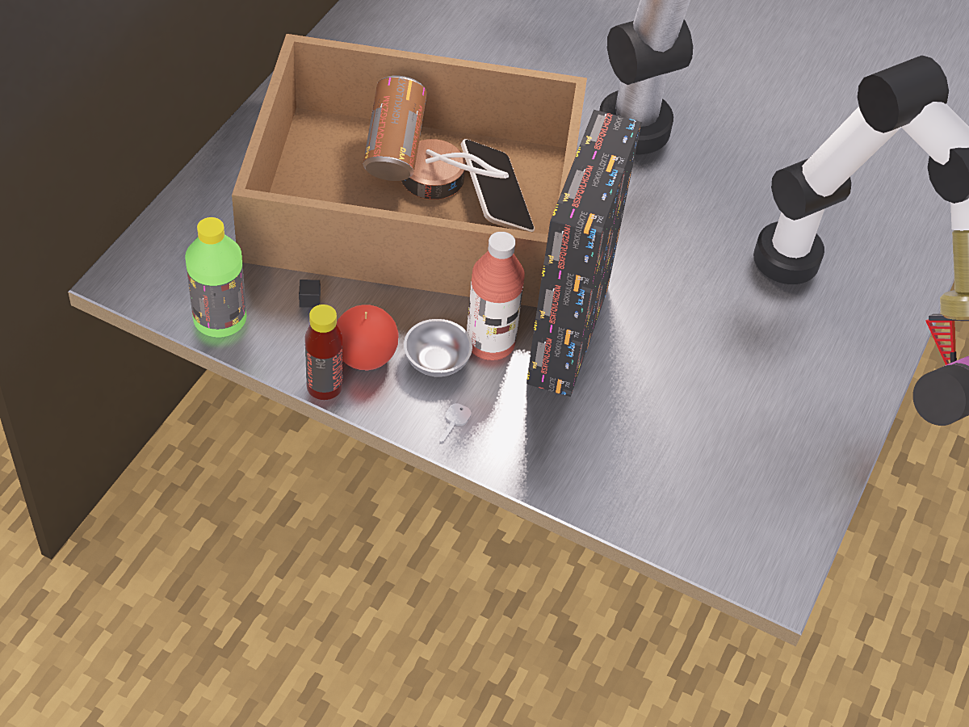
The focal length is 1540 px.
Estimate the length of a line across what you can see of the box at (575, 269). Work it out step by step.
True size ≈ 33.7 cm
Edges: (551, 391), (607, 113)
Size in the image = √((607 − 551)² + (391 − 113)²) = 284 px
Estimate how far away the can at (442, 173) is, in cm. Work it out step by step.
True size ≈ 6.7 cm
Edges: (416, 161), (463, 183)
Size in the image = √((463 − 416)² + (183 − 161)²) = 52 px
Depth = focal length × true size ÷ size in the image = 1540 × 6.7 ÷ 52 = 198.4 cm
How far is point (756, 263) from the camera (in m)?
1.994
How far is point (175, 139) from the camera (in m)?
2.324
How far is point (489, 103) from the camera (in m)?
2.062
